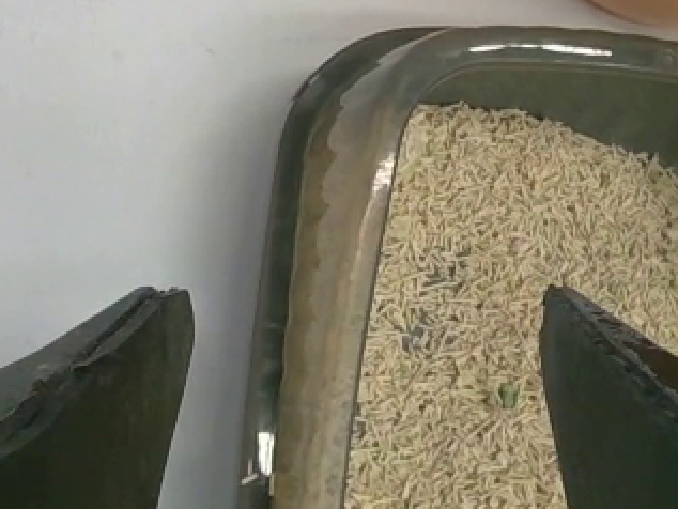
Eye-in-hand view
Compute the depth of the spot at pixel (170, 157) in camera coordinates. [m] Number only.
=> 0.359
distance from camera to the spot at pixel (514, 283)? [m] Number only.
=> 0.369
Is the spot at pixel (396, 351) farther from the camera than the spot at pixel (574, 22), or is it the other way around?
=> spot at pixel (574, 22)
Estimate how far from the lens the spot at pixel (555, 279) is. [m] Number only.
=> 0.373
